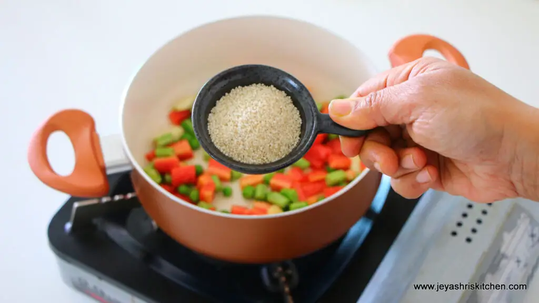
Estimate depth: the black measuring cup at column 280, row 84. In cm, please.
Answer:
Roughly 58.0cm.
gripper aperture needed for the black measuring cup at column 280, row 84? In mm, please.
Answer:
Maybe 81mm.
